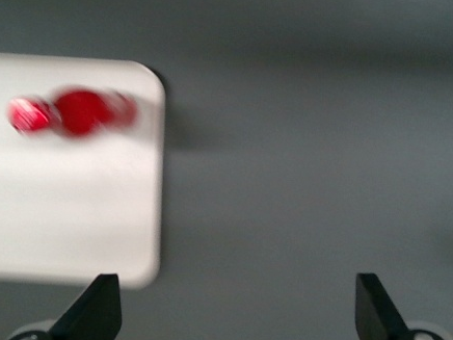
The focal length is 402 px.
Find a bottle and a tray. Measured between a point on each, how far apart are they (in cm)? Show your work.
Bottle: at (78, 112), depth ≈ 33.4 cm
Tray: at (25, 217), depth ≈ 48.5 cm
Gap across the image ≈ 17.7 cm
Depth gap = 48.5 − 33.4 = 15.1 cm
Straight-line distance = √(gap across the image² + depth gap²) = √(17.7² + 15.1²) = 23.3 cm
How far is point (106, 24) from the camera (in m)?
0.47
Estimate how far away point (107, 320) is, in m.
0.13
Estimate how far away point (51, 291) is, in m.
0.50
